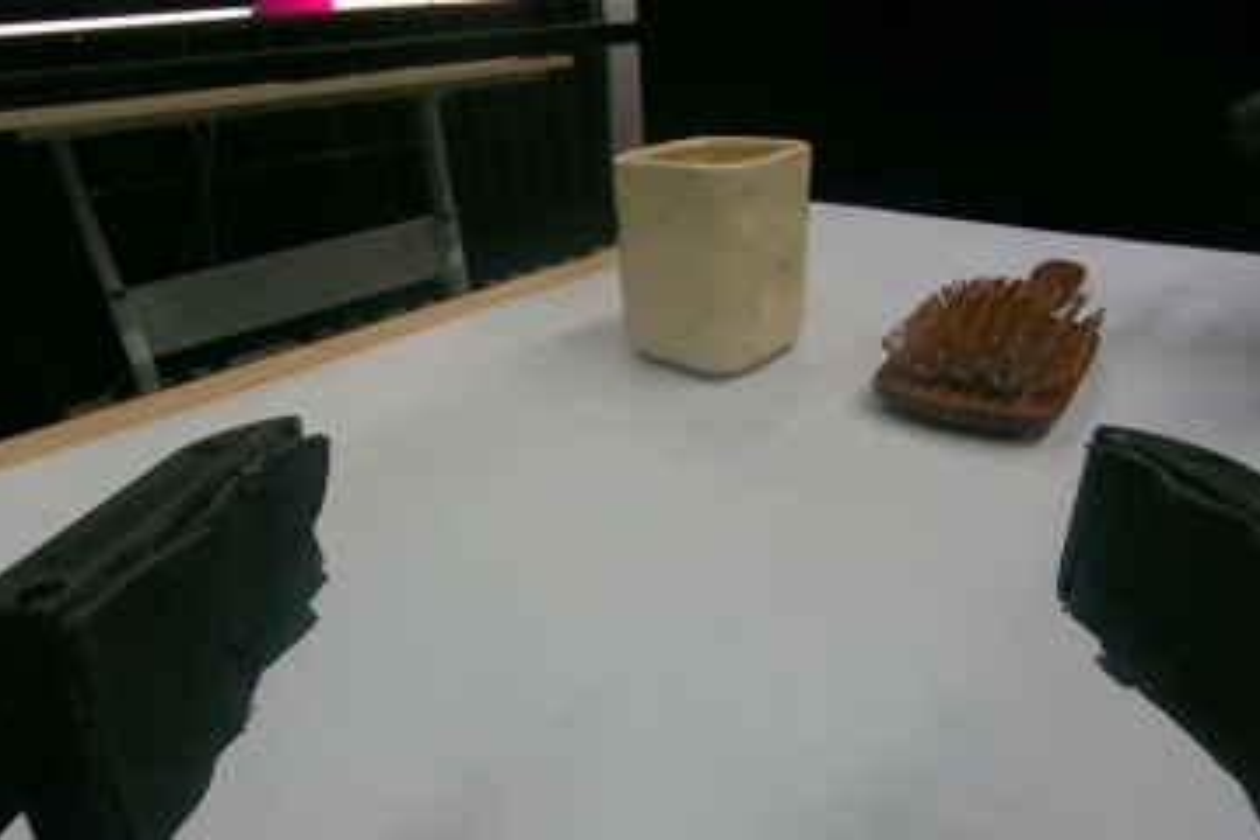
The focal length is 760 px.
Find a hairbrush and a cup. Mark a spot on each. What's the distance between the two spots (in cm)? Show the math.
Hairbrush: pixel (995, 344), depth ~ 34.1 cm
Cup: pixel (712, 190), depth ~ 35.2 cm
Difference in the image plane ~ 14.6 cm
Depth difference = 35.2 - 34.1 = 1.1 cm
Total distance = sqrt(difference in the image plane**2 + depth difference**2) = sqrt(14.6**2 + 1.1**2) = 14.6 cm
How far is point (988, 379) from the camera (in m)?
0.328
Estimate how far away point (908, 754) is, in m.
0.194
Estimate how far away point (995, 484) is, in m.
0.299
